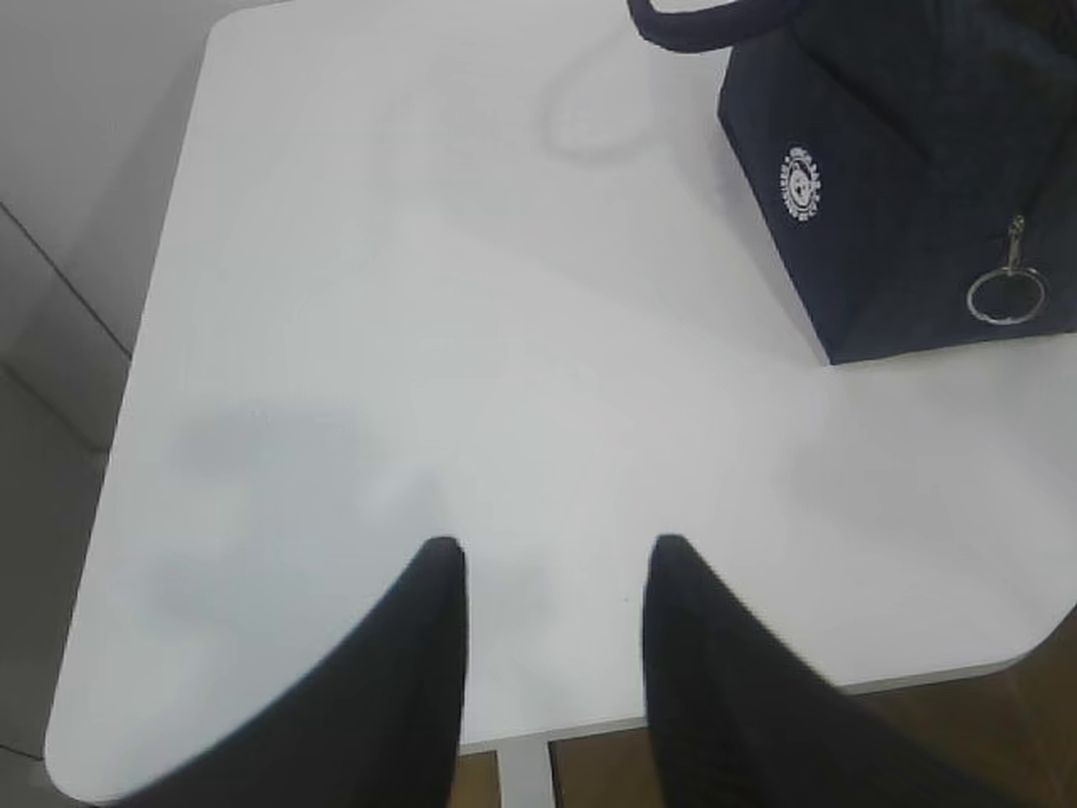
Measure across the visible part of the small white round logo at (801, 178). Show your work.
Physical size ≈ 3.2 cm
Endpoints: (801, 148), (801, 221)
Apparent size = 221 - 148 = 73 px
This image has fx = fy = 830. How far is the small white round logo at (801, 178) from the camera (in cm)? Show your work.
Depth = focal length * physical size / apparent size = 830 * 3.2 / 73 = 36.4 cm
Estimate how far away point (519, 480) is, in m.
0.38
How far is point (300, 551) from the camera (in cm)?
36.8
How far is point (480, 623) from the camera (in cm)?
33.9
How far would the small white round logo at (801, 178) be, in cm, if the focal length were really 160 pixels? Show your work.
Depth = focal length * physical size / apparent size = 160 * 3.2 / 73 = 7.0 cm
